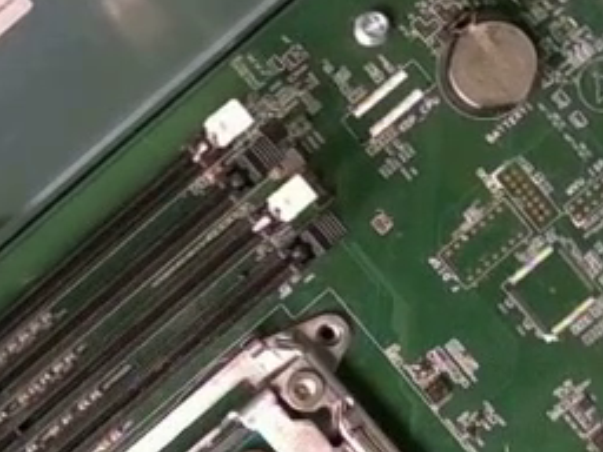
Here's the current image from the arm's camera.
Q: quick q: the spot at (436, 267) under 10 centimeters from the cam? Format: JSON
A: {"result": false}
Q: Is the spot at (170, 295) located more distant from the camera compared to the spot at (154, 3)? Format: JSON
A: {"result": true}
Q: Depth to the spot at (314, 222), please. Use cm. Format: JSON
A: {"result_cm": 19.4}
Q: How far does the spot at (175, 121) lie from the point of view of this shot, in cm? Format: JSON
A: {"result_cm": 20.9}
Q: how far between the spot at (349, 10) and the spot at (175, 121)
Use cm. Format: JSON
A: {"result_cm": 4.7}
